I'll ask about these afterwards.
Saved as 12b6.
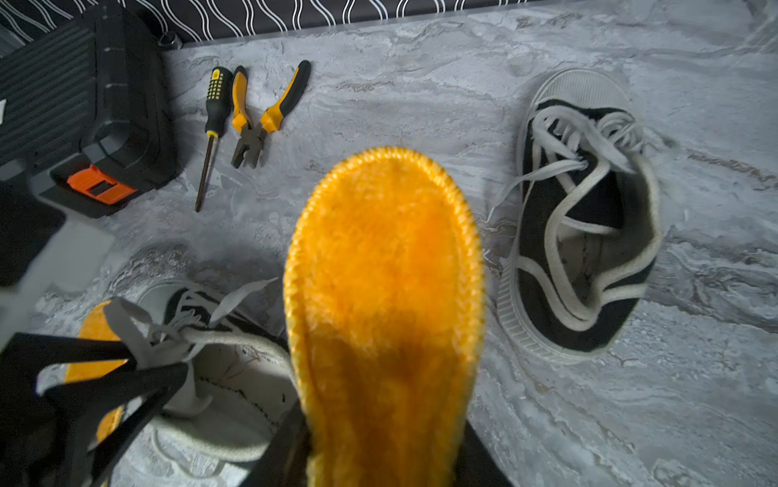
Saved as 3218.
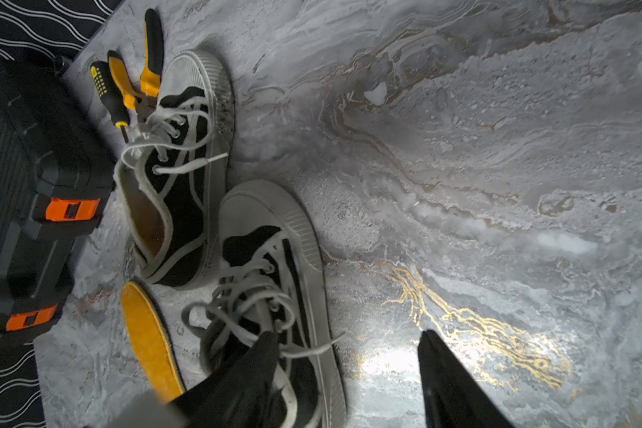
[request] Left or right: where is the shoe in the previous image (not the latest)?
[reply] Right
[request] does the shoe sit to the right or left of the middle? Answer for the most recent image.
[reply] Left
